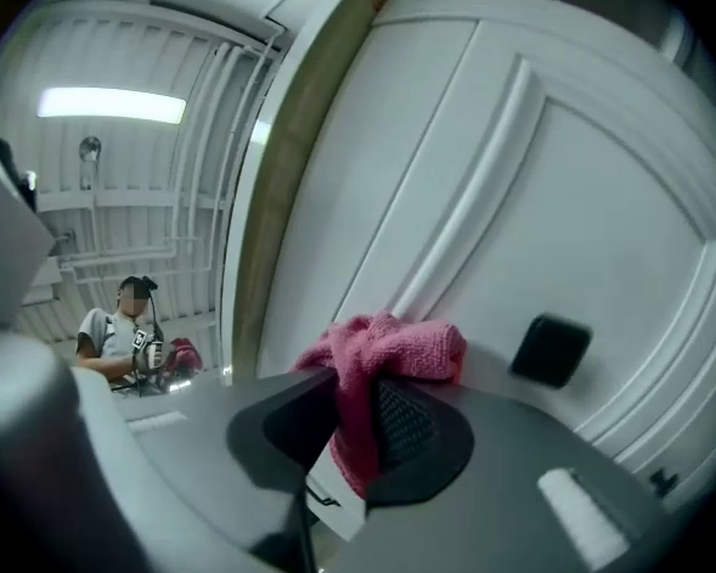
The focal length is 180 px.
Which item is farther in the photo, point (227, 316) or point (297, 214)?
point (227, 316)

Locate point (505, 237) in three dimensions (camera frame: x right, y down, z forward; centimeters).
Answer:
(7.0, -2.2, 7.2)

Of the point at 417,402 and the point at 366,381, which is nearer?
the point at 417,402

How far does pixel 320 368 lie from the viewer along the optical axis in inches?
3.94

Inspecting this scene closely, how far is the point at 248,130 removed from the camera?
1199 millimetres

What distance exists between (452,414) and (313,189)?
164 millimetres

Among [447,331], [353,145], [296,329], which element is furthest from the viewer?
[296,329]

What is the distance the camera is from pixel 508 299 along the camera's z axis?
7.6 cm

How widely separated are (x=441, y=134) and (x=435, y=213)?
0.044 m

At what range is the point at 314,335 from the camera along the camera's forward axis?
0.538ft

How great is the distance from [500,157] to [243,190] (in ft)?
0.588

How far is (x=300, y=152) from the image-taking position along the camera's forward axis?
12.3 cm

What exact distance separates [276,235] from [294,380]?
0.131 m

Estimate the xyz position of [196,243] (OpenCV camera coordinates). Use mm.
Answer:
(-1701, -430, 1522)

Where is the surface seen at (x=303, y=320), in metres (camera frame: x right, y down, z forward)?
(-0.052, 0.033, 0.170)

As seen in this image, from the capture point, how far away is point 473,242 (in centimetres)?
7.9

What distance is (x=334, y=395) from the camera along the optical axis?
0.311 feet

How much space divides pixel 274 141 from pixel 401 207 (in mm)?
106

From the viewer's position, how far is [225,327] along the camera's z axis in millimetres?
214

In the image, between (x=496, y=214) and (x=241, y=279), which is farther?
(x=241, y=279)

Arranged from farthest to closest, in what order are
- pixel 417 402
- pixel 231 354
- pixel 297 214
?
pixel 231 354, pixel 297 214, pixel 417 402

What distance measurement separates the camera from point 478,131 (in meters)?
0.063

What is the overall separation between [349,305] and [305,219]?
0.267 ft
